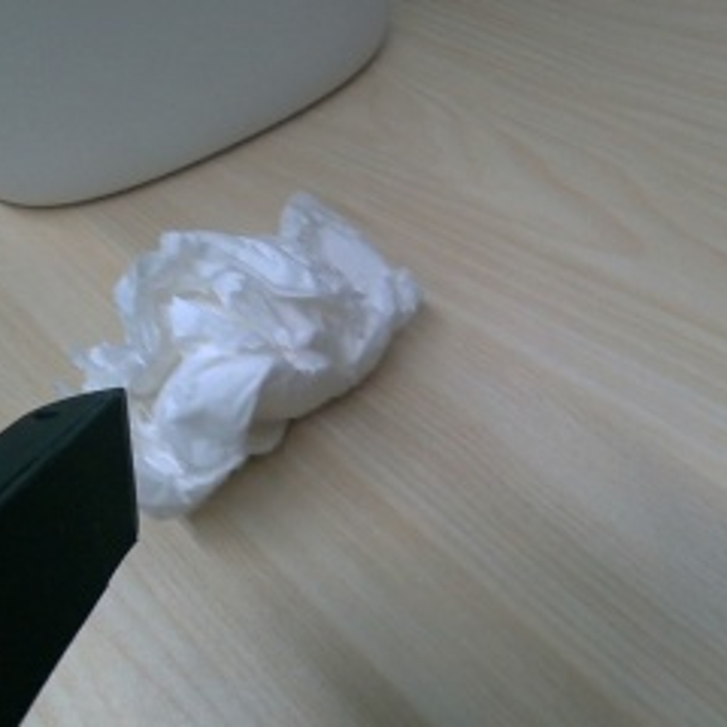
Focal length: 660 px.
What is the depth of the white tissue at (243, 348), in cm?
14.5
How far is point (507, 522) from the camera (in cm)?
14.7
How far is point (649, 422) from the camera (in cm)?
15.7
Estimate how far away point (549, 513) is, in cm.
14.7
